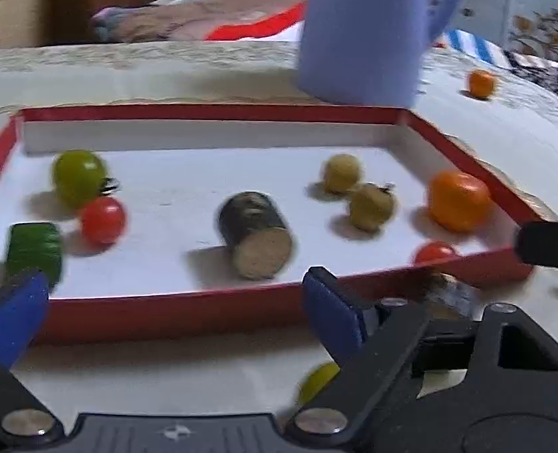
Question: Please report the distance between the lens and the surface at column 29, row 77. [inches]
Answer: 18.6

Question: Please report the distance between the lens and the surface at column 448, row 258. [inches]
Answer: 9.4

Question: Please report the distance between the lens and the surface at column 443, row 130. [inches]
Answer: 19.6

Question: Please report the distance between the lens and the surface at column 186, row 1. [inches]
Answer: 52.8

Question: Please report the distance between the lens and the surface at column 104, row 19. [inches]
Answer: 42.6

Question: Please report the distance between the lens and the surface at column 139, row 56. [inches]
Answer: 22.9

